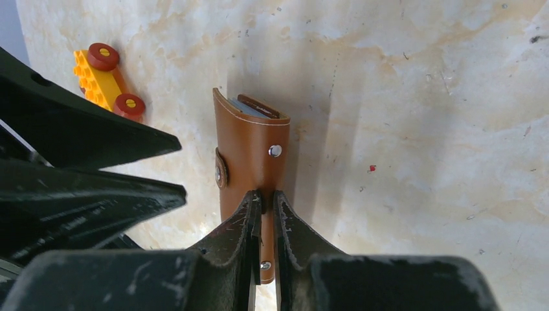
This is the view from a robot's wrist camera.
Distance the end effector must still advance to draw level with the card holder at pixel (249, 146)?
0.016m
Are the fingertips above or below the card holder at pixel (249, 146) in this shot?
below
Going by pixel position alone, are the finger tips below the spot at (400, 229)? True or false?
false
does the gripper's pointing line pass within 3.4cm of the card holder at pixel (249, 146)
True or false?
true
